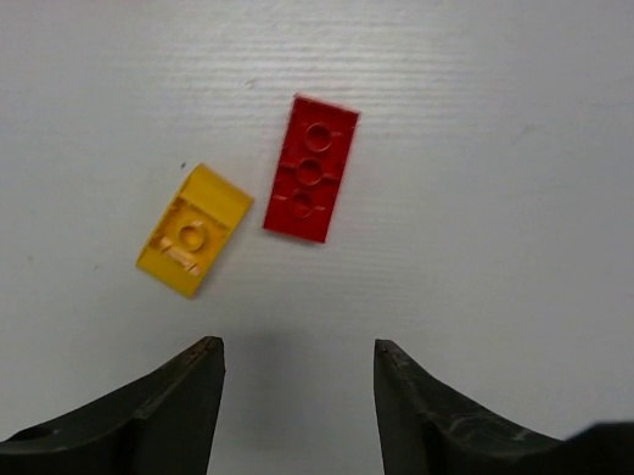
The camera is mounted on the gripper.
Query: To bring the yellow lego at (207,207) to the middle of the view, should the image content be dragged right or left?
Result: Right.
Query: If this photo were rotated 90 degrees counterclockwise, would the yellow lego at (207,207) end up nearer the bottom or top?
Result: Bottom.
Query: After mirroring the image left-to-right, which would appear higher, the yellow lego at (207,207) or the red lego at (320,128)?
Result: The red lego.
